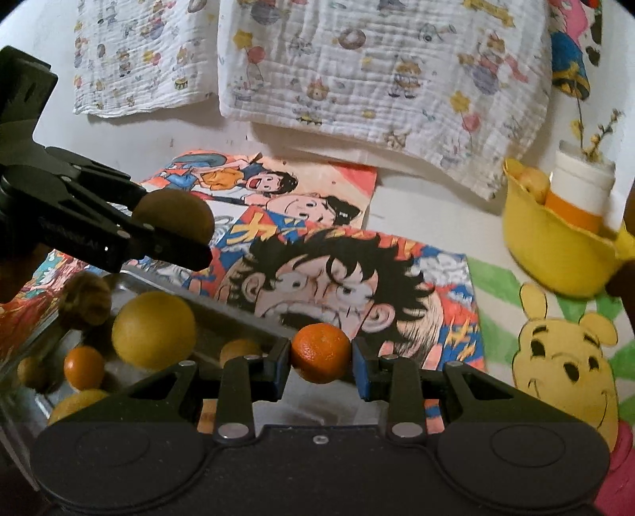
Query: depth from camera for the surface at (218, 134)
Measure in centimetres. Format: JSON
Result: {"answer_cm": 47.4}
Query: The surface at (392, 180) is it farther from camera than the surface at (547, 236)? Format: JSON
Result: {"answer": true}
Query: Need depth of the surface at (377, 361) from the camera. Measure in centimetres. Format: JSON
Result: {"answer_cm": 10.5}
Query: Give an estimate of the distance between the surface at (547, 236) and the surface at (335, 285). Measure in centimetres. Format: JSON
Result: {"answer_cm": 22.6}
Query: How far does the camera sit from the surface at (365, 147) in centimetres? Format: JSON
Result: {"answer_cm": 40.3}
Query: is the surface at (335, 285) closer than 40 centimeters to the camera
Format: JSON
Result: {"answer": true}
Query: Please tell me the depth of the surface at (274, 165) as seen from the camera. Measure in centimetres. Format: JSON
Result: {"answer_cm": 46.5}
Query: Compute the norm of the vector from the surface at (392, 180) to the surface at (365, 147). Measure in centimetres. Format: JSON
Result: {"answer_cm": 7.0}
